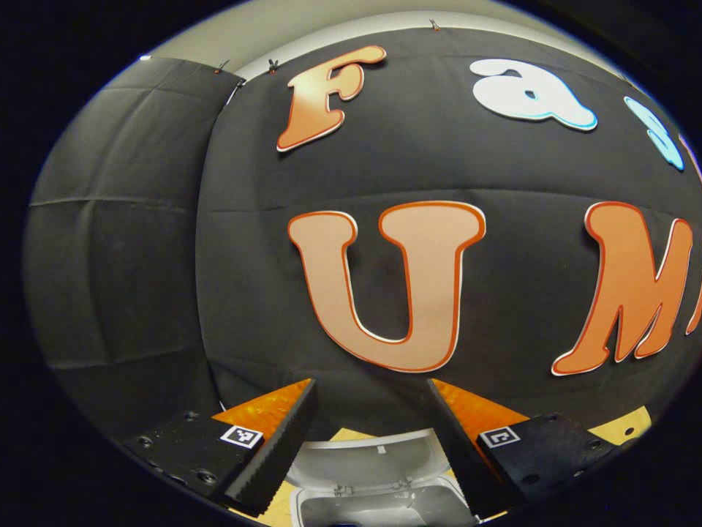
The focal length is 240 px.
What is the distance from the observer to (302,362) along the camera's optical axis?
0.44 meters

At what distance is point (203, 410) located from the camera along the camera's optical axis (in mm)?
462

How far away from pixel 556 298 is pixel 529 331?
66mm

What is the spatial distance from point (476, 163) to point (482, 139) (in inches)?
1.89

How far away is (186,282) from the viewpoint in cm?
52.9

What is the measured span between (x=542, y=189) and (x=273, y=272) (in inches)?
18.99

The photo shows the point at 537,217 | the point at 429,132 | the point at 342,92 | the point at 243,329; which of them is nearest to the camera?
the point at 537,217

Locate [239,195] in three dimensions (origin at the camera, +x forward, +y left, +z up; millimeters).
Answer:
(480, 262, 179)

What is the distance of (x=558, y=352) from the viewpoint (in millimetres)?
226

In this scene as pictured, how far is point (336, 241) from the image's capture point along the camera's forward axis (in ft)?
1.19

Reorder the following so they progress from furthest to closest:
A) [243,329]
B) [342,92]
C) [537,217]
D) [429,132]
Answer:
[243,329] → [342,92] → [429,132] → [537,217]

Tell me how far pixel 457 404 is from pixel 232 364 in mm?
608

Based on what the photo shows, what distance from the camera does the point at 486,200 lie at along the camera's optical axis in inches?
9.97

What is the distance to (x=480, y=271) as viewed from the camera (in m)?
0.27

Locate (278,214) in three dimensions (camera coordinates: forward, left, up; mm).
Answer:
(429, 140, 106)

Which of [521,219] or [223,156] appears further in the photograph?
[223,156]

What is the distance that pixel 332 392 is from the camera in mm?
418

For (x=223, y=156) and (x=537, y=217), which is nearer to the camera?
(x=537, y=217)

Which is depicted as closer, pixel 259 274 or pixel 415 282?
pixel 415 282

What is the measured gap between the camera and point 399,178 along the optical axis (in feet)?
1.02

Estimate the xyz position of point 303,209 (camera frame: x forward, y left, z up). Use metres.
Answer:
(0.396, 0.084, 0.107)

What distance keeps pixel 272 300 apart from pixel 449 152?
1.435 feet

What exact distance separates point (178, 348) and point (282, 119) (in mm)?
713
